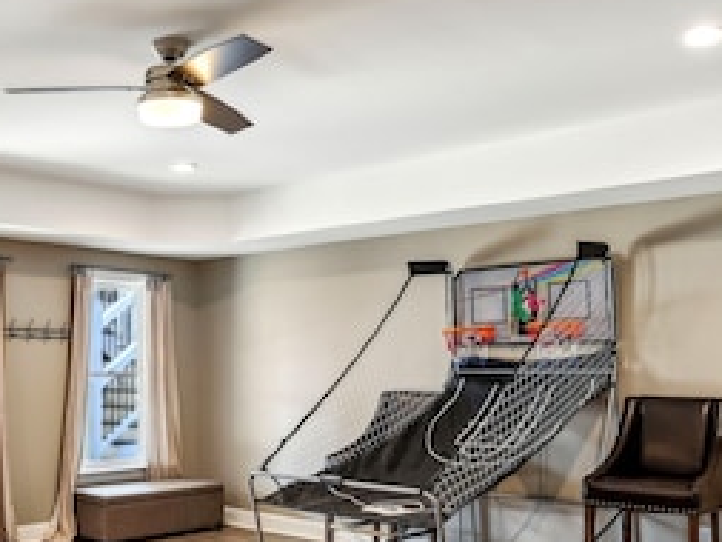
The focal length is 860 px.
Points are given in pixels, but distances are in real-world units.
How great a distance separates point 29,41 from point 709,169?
11.0ft

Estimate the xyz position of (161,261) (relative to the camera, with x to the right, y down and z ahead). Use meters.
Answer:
(-1.79, -0.09, 7.49)

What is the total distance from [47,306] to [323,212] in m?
2.31

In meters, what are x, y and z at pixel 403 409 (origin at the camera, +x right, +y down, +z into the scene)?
(0.27, 0.97, 6.03)

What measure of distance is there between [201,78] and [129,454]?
4610 millimetres

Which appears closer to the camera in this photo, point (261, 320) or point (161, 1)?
point (161, 1)

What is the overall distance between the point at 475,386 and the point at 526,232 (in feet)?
3.50

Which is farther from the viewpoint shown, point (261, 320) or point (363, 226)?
point (261, 320)

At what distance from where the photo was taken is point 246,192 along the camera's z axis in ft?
22.0

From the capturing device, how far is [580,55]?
13.2 ft

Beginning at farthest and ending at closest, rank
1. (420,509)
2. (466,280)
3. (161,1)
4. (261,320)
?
(261,320), (466,280), (420,509), (161,1)

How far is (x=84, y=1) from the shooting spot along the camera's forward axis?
315 centimetres

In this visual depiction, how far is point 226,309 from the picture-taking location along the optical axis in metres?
7.54

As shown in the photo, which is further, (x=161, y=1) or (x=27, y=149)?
(x=27, y=149)

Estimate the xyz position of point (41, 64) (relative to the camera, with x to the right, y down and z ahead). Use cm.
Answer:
(-140, -90, 371)

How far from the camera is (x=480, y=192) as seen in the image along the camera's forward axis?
216 inches

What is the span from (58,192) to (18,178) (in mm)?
343

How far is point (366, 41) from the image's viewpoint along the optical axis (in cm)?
371

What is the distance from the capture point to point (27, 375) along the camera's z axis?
20.7 feet

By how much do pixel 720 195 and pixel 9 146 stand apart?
161 inches

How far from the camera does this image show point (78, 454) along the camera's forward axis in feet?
21.2

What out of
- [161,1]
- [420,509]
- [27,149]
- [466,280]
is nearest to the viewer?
[161,1]

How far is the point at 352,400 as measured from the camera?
6611 mm
